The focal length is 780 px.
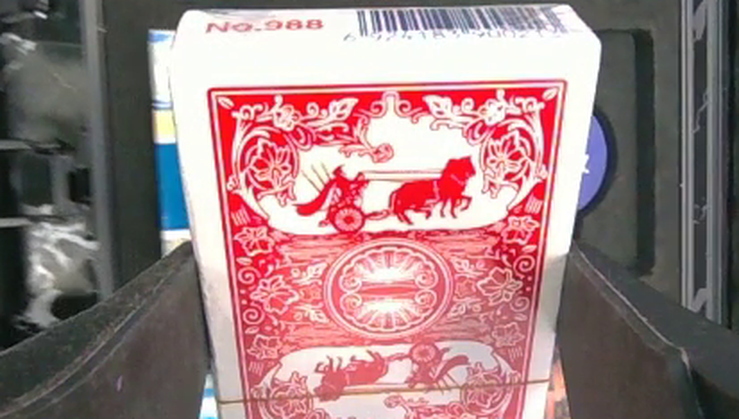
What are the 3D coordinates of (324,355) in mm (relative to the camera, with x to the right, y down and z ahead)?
(-8, 26, 141)

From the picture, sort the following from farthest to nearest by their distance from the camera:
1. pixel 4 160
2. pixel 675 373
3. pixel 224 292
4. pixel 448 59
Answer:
pixel 4 160, pixel 224 292, pixel 448 59, pixel 675 373

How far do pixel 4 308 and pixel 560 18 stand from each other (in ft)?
0.720

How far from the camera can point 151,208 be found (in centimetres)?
23.4

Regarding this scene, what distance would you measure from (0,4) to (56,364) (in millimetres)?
181

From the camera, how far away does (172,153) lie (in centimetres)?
22.8

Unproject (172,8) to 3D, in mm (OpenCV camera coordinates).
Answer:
(-59, -60, 230)

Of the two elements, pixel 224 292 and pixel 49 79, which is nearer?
pixel 224 292

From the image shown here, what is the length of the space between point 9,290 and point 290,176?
184 mm

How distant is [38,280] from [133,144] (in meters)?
0.083

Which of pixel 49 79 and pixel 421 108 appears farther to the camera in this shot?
pixel 49 79

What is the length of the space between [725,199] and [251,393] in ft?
0.707

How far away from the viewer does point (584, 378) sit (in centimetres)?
12.3

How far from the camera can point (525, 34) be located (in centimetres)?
11.0

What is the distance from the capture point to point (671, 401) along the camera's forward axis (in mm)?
85

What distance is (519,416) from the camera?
0.153 m

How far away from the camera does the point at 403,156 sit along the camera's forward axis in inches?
4.67

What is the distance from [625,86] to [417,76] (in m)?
0.197

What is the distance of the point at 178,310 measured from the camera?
12.1 cm

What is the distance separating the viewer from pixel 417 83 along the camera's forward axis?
112 millimetres

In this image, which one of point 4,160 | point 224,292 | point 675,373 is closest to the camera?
point 675,373

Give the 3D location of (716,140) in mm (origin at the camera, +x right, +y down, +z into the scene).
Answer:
(128, -25, 279)
